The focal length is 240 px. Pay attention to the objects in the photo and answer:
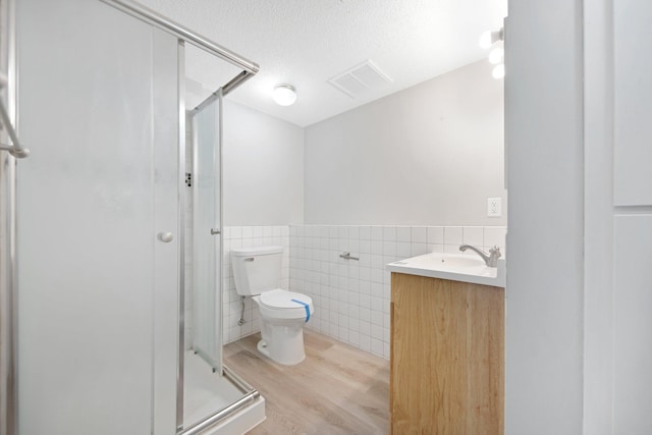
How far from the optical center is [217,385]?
143 centimetres

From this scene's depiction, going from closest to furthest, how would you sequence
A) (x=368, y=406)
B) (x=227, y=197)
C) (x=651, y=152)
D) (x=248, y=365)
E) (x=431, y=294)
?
(x=651, y=152), (x=431, y=294), (x=368, y=406), (x=248, y=365), (x=227, y=197)

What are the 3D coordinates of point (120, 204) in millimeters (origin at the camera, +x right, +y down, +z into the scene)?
(-753, -49, 871)

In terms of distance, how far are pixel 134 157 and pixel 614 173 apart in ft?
4.10

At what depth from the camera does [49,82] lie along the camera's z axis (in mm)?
757

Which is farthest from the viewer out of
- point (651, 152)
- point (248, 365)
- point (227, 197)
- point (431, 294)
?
point (227, 197)

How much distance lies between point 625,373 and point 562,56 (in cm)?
42

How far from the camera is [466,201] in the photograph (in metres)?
1.55

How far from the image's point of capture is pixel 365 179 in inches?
81.9

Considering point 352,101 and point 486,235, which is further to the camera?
point 352,101

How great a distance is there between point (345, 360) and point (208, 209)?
1.46 m

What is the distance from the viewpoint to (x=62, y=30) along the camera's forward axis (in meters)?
0.77

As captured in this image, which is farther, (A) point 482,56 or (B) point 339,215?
(B) point 339,215

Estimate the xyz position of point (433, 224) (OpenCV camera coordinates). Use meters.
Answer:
(0.77, 0.05, 1.69)

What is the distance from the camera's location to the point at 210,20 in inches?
49.3

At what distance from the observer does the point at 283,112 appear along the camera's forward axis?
228cm

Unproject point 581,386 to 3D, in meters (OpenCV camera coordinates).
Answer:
(0.35, 0.23, 0.32)

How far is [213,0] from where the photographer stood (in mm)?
1134

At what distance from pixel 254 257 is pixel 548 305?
1850 mm

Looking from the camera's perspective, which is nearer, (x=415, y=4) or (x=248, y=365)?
(x=415, y=4)

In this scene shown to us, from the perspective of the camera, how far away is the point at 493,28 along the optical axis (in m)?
1.27

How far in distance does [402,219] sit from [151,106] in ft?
5.37

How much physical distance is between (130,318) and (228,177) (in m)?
1.37
